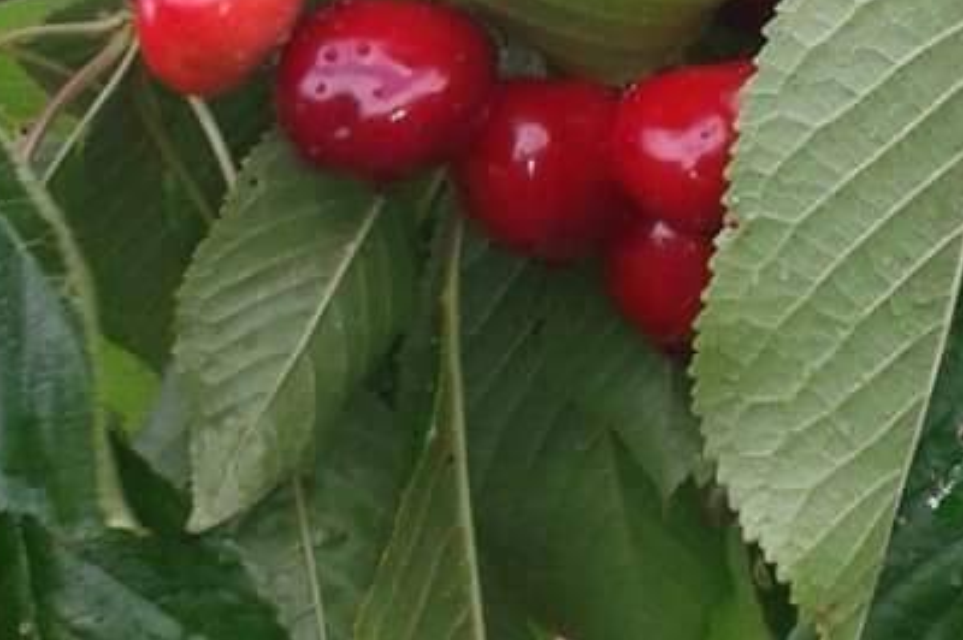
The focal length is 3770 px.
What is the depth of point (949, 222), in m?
0.390
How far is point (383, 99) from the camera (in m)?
0.422
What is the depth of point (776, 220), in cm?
38.4
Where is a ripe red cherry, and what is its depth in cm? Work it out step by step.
Pixel: (381, 83)
Edges: (278, 107), (492, 63)
Span in pixels = √((492 - 278)² + (107 - 63)²) = 218 px
Actual span ≈ 2.5 cm
Distance from the camera = focal length × actual span / span in pixels = 3770 × 2.5 / 218 = 43.2 cm
